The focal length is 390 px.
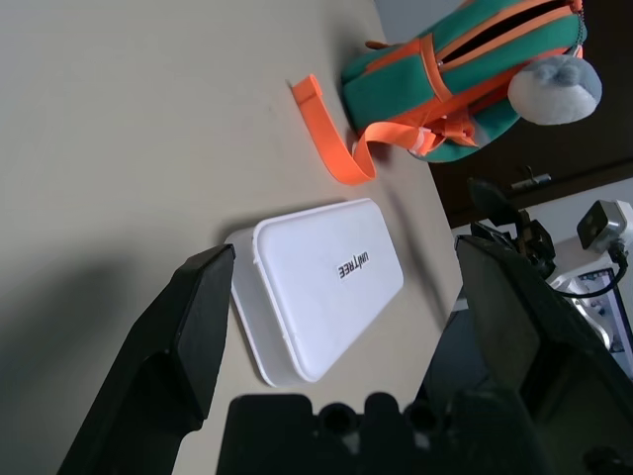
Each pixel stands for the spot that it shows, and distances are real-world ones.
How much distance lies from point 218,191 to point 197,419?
15.0 cm

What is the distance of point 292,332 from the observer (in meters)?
0.21

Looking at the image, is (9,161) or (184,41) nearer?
(9,161)

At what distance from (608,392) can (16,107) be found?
18.7 centimetres

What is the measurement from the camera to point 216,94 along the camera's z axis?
241mm

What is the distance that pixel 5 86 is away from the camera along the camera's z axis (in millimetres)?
137

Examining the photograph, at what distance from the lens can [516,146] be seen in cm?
203.7

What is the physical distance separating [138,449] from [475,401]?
59 mm

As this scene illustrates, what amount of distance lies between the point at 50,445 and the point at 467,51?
446 millimetres

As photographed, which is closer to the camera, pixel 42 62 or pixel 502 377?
pixel 502 377

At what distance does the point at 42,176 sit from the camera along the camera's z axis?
0.459 feet

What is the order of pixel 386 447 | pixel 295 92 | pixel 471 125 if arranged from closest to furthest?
pixel 386 447 → pixel 295 92 → pixel 471 125

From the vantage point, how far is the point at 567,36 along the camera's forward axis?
1.272ft

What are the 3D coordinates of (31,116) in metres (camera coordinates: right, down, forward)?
(-0.105, -0.045, 0.142)

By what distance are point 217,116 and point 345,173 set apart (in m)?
0.16

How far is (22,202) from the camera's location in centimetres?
13.2

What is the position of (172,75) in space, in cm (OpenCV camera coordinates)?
(-7.9, -8.9, 21.2)

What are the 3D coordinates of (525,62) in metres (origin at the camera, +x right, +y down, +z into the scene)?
(0.206, -0.176, 0.387)

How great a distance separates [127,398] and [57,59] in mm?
153

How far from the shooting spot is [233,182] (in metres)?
0.23

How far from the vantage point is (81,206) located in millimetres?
150

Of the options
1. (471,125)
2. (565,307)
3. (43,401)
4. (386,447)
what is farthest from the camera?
(471,125)

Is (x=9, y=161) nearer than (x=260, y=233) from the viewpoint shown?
Yes
